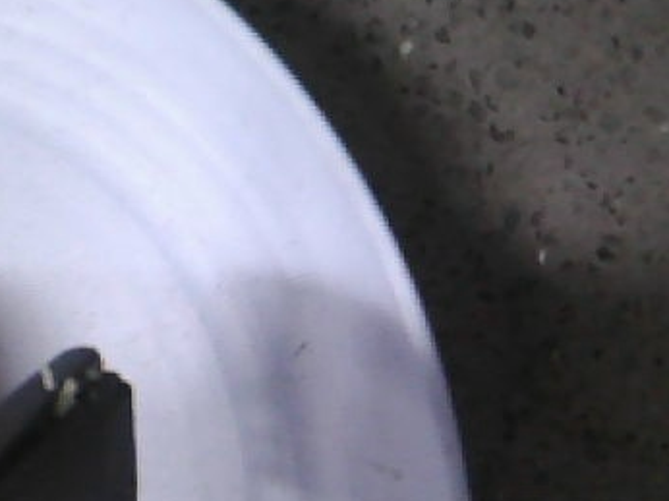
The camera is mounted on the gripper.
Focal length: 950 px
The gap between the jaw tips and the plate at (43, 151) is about 0.08 metres.
